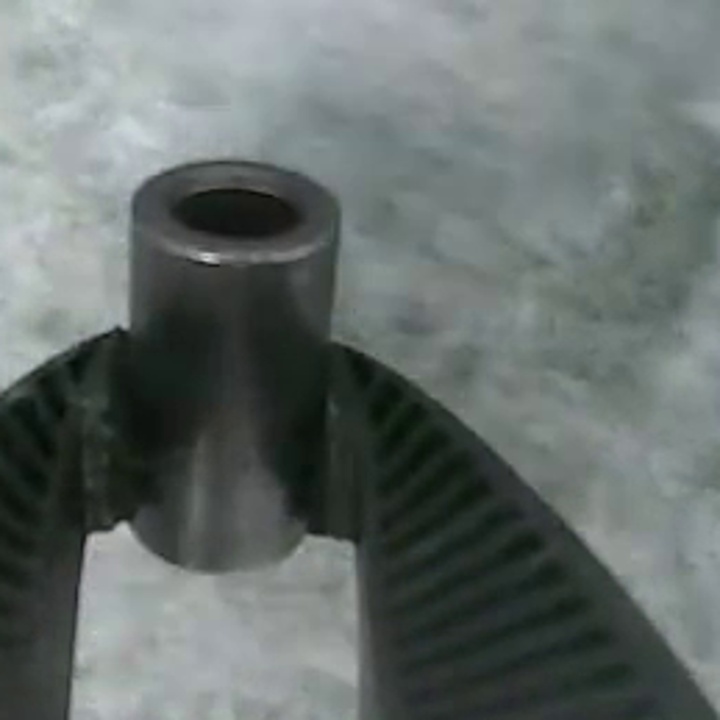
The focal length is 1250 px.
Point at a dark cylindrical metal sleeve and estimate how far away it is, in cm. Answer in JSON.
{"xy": [234, 237], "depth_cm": 12.1}
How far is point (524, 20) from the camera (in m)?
0.14
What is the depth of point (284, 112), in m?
0.14
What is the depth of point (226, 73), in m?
0.14
